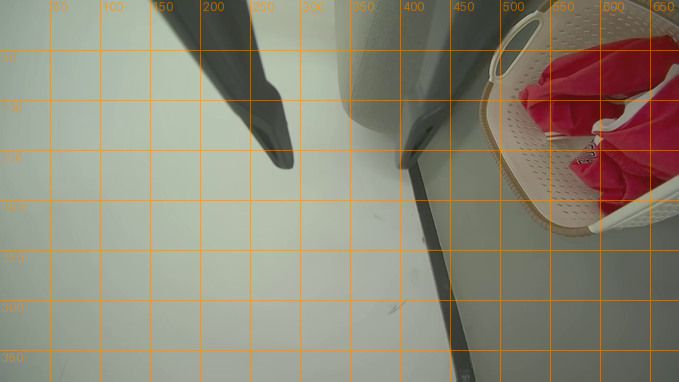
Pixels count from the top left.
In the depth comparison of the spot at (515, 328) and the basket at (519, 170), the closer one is the basket at (519, 170).
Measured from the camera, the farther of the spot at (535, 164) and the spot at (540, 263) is the spot at (540, 263).
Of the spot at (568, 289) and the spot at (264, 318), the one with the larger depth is the spot at (264, 318).
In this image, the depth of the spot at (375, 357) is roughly 60.8 centimetres.
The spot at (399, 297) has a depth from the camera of 69.1 centimetres.
